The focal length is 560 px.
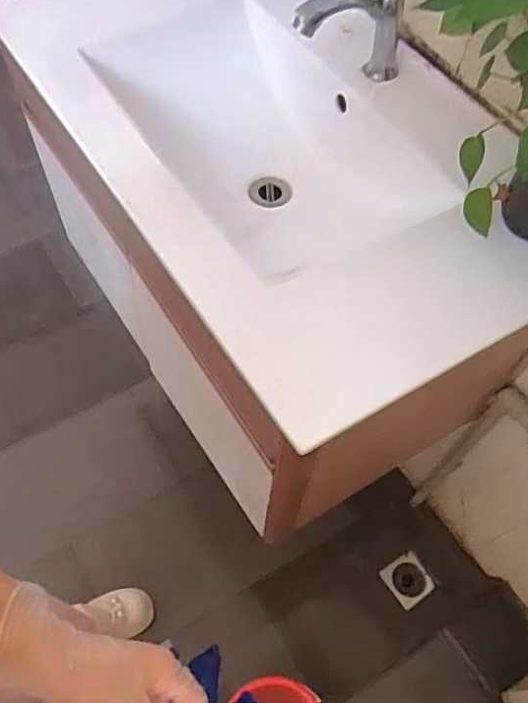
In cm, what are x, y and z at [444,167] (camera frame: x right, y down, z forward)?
(23.3, -23.1, 76.7)

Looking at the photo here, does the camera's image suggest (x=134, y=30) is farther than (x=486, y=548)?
No

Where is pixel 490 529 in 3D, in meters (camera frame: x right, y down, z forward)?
(0.481, 0.382, 1.155)

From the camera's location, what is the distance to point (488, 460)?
1164 mm

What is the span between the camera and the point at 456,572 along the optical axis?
1.223 m

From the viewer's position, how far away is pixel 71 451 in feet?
4.740

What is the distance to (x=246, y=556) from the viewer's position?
4.184 ft

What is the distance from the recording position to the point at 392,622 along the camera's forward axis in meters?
1.187

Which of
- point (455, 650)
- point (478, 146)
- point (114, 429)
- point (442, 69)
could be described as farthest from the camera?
point (114, 429)

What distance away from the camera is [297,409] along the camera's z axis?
718 mm

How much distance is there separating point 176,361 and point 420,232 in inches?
24.50

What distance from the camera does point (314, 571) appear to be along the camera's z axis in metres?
1.251

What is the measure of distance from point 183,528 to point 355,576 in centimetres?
42.7

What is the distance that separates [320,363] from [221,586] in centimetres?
78.9

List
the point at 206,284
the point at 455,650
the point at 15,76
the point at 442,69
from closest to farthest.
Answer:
the point at 206,284 → the point at 442,69 → the point at 15,76 → the point at 455,650

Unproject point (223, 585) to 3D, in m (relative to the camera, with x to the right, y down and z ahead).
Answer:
(-0.097, 0.555, 1.250)

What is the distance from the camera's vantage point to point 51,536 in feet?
4.344

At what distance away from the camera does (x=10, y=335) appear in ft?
6.725

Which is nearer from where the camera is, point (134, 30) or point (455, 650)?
point (134, 30)

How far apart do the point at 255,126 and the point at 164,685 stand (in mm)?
870

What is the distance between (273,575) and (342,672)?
0.256 m

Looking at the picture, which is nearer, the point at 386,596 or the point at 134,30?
the point at 134,30
